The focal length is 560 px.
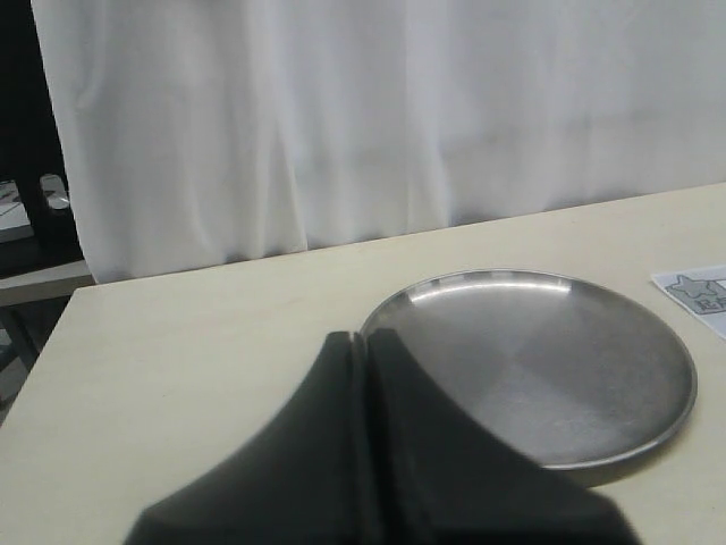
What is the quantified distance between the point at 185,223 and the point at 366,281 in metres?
0.23

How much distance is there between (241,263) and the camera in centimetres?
68.3

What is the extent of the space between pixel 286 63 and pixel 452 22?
18.7 centimetres

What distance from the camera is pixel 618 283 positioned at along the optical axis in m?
0.56

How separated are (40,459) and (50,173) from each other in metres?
0.43

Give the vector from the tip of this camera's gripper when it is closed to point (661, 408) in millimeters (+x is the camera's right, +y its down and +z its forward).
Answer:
(204, 78, 266)

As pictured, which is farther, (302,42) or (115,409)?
(302,42)

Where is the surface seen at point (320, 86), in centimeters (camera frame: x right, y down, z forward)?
(-4.5, -17.7, 61.9)

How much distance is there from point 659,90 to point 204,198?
56.9 centimetres

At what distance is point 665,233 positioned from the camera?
65.7 centimetres

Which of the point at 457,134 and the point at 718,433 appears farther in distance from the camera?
the point at 457,134

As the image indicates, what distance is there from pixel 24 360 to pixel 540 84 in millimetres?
769

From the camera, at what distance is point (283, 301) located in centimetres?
58.6

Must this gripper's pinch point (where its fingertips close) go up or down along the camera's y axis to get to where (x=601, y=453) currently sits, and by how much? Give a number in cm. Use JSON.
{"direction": "down", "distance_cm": 9.7}

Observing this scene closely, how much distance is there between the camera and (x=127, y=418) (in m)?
0.44

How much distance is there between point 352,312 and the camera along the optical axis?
553 millimetres

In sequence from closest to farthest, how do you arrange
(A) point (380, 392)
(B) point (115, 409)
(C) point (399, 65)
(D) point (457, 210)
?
(A) point (380, 392) → (B) point (115, 409) → (C) point (399, 65) → (D) point (457, 210)

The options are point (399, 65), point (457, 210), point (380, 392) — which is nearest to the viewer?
point (380, 392)

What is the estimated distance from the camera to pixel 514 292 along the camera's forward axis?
1.772ft

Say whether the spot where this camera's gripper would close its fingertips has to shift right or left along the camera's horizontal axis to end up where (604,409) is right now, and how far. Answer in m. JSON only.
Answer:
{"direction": "right", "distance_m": 0.167}

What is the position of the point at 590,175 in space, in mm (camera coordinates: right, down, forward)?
(302, -95, 739)

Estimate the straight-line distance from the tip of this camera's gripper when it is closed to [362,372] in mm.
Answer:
20

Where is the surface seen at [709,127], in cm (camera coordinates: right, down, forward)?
(45.2, -15.5, 73.2)

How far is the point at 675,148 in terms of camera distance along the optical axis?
74.0cm

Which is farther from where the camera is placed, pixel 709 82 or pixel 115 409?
pixel 709 82

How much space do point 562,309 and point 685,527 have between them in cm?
21.9

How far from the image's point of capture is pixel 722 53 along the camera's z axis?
68.8 cm
